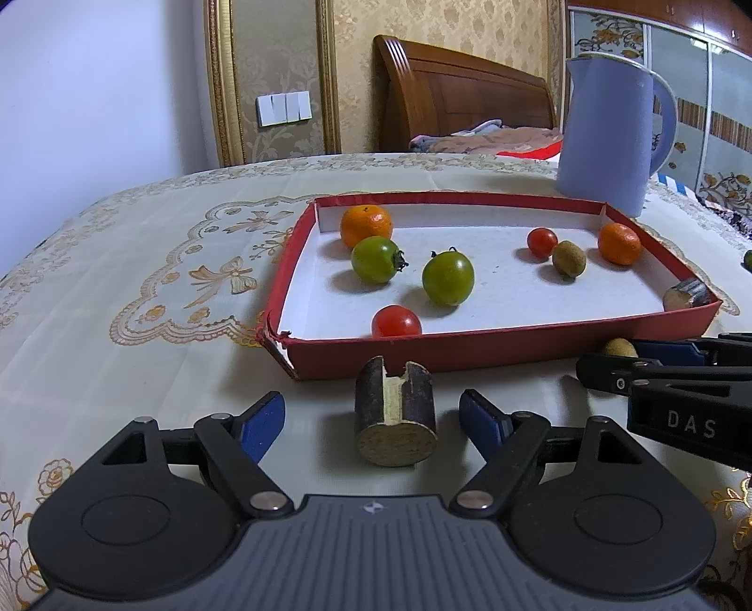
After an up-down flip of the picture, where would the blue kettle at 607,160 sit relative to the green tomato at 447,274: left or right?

right

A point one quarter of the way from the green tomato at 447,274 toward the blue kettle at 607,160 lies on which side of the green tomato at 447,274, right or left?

right

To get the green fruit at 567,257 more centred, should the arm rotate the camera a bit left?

no

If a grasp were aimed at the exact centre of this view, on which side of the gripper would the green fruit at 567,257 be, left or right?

right

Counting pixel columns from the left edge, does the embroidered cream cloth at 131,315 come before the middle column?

yes

